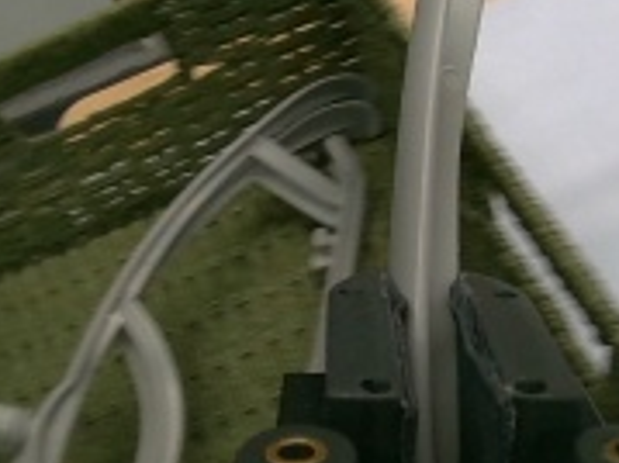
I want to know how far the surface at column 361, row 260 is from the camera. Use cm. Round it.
35 centimeters.
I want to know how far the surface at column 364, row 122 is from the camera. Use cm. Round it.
39 centimeters.
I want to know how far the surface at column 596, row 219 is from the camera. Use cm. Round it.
35 centimeters.
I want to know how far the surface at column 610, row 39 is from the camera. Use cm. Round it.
42 centimeters.
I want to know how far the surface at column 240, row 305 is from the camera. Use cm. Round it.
35 centimeters.
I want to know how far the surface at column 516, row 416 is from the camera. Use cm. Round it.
7 centimeters.
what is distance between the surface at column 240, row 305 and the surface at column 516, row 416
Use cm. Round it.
29 centimeters.
